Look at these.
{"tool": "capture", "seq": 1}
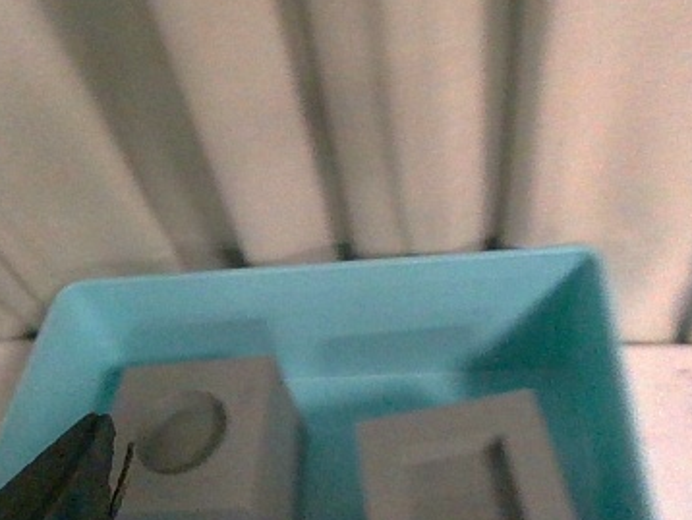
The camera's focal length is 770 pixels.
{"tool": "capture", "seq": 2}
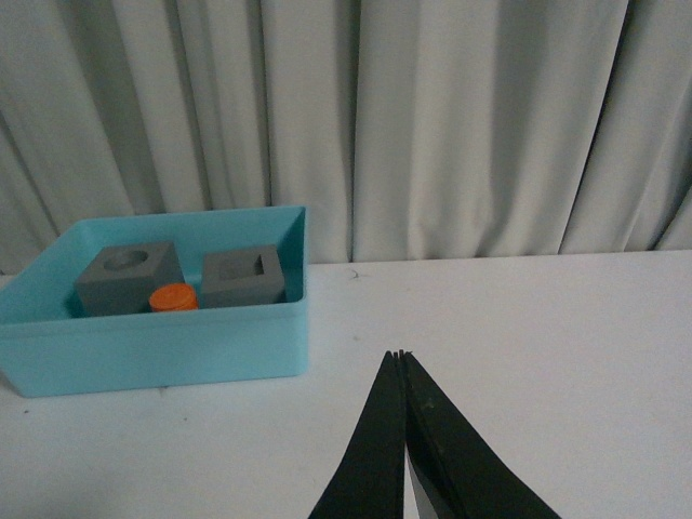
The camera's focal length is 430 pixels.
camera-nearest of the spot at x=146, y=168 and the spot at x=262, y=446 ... The spot at x=262, y=446.
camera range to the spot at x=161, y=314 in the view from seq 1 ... 463 millimetres.
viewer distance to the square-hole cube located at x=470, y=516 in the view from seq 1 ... 340 millimetres.
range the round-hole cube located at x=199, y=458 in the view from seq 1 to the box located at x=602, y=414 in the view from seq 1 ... 199 millimetres.
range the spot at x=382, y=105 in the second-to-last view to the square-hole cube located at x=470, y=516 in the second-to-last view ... 187 millimetres.
